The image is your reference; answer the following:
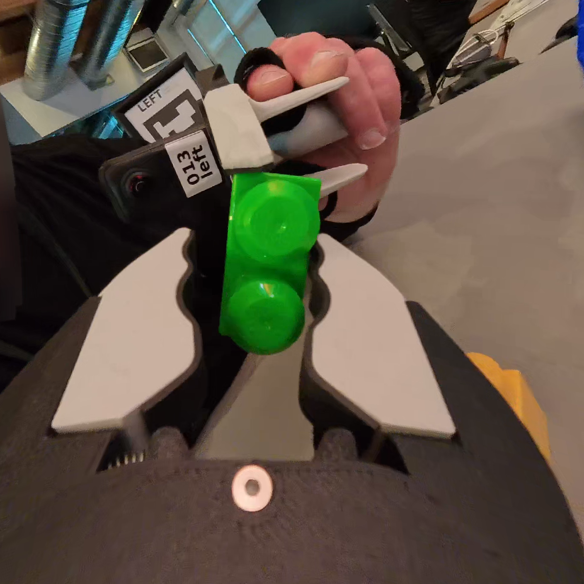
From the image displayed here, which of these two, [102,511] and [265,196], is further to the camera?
[265,196]

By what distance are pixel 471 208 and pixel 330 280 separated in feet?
1.071

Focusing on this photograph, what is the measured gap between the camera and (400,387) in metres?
0.076

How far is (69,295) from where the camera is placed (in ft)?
0.999

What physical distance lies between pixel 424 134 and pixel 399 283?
15.76 inches

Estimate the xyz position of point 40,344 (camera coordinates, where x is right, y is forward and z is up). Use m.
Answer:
(-0.230, 0.286, -0.047)

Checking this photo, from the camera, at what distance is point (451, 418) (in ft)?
0.235

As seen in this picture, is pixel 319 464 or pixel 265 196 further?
pixel 265 196

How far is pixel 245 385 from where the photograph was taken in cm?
36.6

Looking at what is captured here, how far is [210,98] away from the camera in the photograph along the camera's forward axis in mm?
130

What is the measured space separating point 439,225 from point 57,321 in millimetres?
399

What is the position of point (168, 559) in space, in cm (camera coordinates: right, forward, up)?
(-1.6, 4.6, -3.4)

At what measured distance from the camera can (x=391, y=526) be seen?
0.173 feet

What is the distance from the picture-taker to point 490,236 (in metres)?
0.320

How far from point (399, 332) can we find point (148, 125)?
932 mm

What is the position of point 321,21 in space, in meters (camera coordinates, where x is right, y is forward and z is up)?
(0.310, 3.327, 2.911)

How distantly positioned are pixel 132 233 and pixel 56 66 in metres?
4.590

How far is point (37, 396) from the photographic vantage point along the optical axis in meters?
0.064

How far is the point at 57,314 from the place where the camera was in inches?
11.64

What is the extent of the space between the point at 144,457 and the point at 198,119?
0.937 m
